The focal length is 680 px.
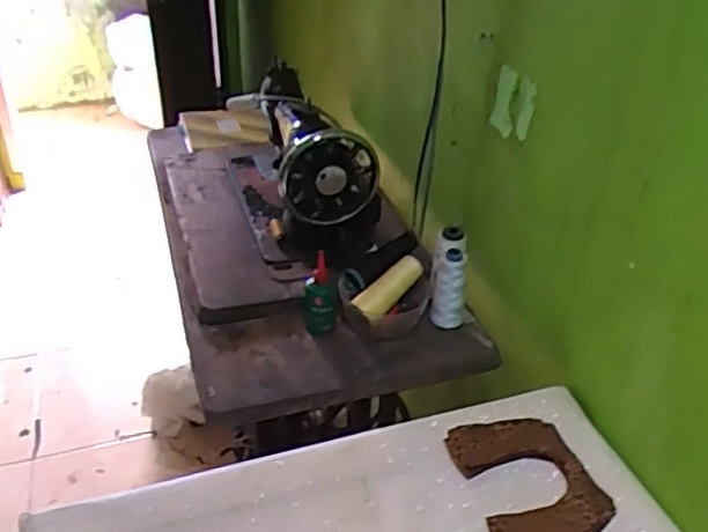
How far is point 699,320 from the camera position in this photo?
627 millimetres

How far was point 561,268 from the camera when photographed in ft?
2.716

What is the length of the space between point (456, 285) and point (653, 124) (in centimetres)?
33.3

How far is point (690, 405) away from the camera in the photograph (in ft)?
2.123

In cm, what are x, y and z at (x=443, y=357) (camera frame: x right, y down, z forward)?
(11.5, 11.8, 87.9)

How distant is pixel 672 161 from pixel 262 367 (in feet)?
1.738

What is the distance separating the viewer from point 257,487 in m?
0.696

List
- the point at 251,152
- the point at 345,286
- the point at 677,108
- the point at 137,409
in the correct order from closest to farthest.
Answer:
the point at 677,108 → the point at 345,286 → the point at 251,152 → the point at 137,409

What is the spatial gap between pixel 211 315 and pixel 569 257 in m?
0.475

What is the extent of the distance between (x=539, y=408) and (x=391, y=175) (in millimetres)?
579

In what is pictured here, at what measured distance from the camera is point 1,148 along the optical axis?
2472 millimetres

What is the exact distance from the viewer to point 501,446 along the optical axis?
73.8cm

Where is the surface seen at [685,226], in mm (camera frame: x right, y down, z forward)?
(300, -36, 618)

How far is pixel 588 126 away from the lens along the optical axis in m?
0.751

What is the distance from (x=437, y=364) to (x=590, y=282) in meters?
0.223

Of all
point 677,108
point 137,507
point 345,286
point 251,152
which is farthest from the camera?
point 251,152

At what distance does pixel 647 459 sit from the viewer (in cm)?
71.3

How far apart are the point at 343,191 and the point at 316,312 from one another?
176 millimetres

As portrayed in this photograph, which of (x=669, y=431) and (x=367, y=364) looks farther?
(x=367, y=364)

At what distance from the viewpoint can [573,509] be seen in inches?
27.09

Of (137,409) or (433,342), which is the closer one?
(433,342)

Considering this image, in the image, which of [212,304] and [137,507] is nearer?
[137,507]

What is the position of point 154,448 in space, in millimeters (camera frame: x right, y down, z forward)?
(-485, 443, 1659)
